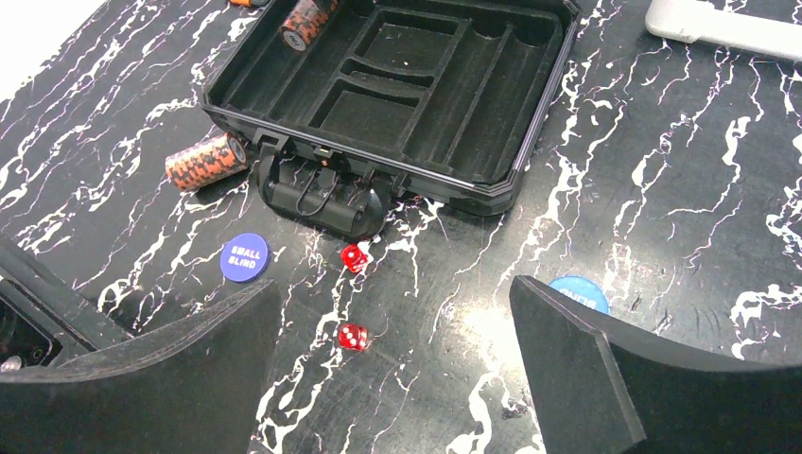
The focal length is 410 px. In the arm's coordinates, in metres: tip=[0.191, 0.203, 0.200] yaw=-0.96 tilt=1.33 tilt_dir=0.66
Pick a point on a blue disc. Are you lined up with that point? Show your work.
Blue disc: at (246, 251)
Spot straight below the gripper: (438, 359)
Gap right in the image ≈ -0.173 m
Gap up in the image ≈ 0.104 m
Image right, in the arm's axes = (cos(yaw), sin(yaw)) = (cos(-0.96), sin(-0.96)) = (0.574, -0.819)
Image up, in the arm's axes = (-sin(yaw), cos(yaw)) = (0.819, 0.574)
Move = gap right × image right + gap up × image up = -0.173 × (0.574, -0.819) + 0.104 × (0.819, 0.574) = (-0.014, 0.201) m
Goal = tip + move = (0.191, 0.203) + (-0.014, 0.201) = (0.177, 0.404) m
Distance to move = √((-0.014)² + 0.201²) = 0.201 m
Lined up (within 0.02 m)? 0.201 ≥ 0.02, so no
